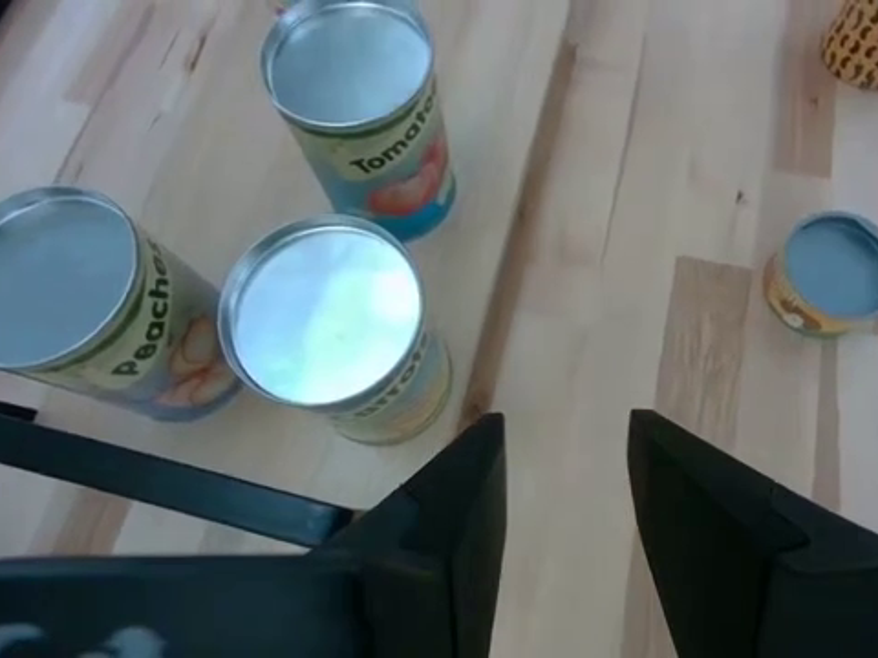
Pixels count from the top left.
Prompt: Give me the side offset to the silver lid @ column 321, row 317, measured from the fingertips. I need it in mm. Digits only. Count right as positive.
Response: -74

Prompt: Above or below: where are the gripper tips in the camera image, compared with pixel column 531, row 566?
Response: above

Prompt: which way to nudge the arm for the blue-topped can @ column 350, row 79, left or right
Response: left

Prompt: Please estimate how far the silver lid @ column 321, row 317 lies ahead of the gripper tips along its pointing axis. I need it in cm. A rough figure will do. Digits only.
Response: 9

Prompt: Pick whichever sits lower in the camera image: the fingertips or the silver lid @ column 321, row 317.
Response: the fingertips

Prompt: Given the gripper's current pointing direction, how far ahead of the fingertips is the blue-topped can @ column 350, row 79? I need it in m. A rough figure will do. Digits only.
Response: 0.15

